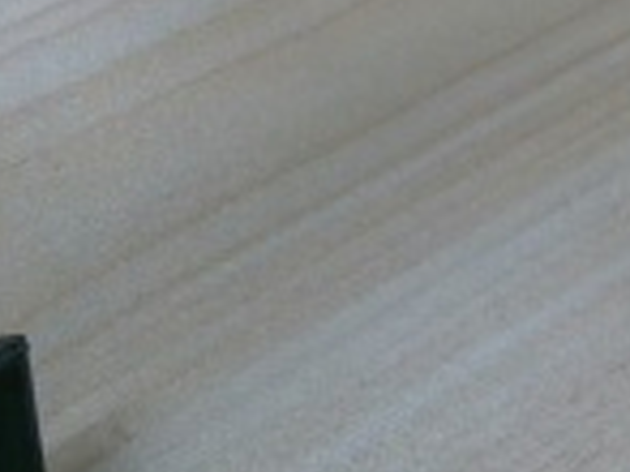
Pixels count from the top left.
What's the spatial distance between the spot at pixel (49, 105) and the spot at pixel (435, 19) (inches)?
Answer:
2.2 inches
What distance separates the spot at pixel (310, 92) from the spot at pixel (623, 345) (inches)?
Answer:
2.1 inches
What is the direct line distance between the spot at pixel (62, 53) and the spot at pixel (567, 392) (inches)?
Answer:
3.3 inches
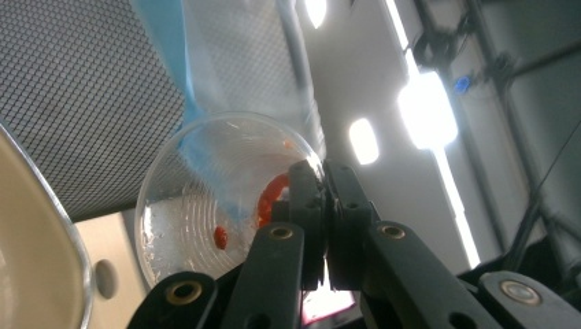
What's the spatial distance between the spot at pixel (110, 44) and the spot at pixel (143, 74) (inches)?
Answer:
0.9 inches
What distance separates the spot at pixel (66, 237) from the spot at pixel (430, 39) (inches)?
Answer:
93.9 inches
What is the direct line distance between the spot at pixel (536, 17) and the spot at pixel (392, 150) (inches)?
Answer:
51.5 inches
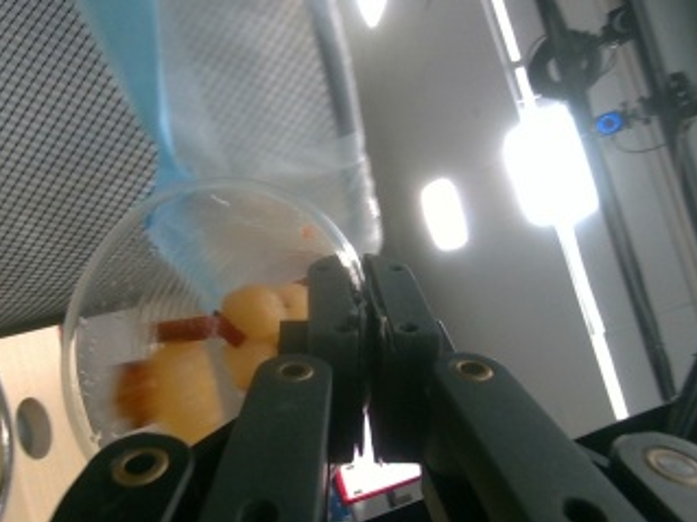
What's the spatial distance between the spot at pixel (162, 132) and the spot at pixel (518, 175) (inches)?
Answer:
105.0 inches
What distance separates the spot at pixel (390, 108) from the spot at pixel (580, 298) (inches)?
Answer:
59.0 inches
What is the direct line distance between the spot at pixel (532, 197) and the spot at pixel (588, 346) (inches)?
Answer:
32.1 inches
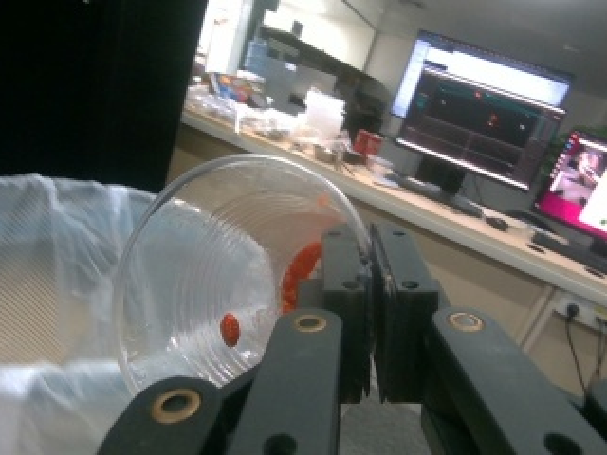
What's the spatial distance between the spot at pixel (300, 160) and the spot at pixel (554, 294) (inches)?
Answer:
39.1 inches
What distance separates the spot at pixel (503, 230) from the spot at pixel (61, 368) (inches)?
Answer:
61.6 inches
What is the direct line distance between the spot at pixel (50, 137) and the spot at pixel (143, 31) (inches)?
Answer:
14.3 inches
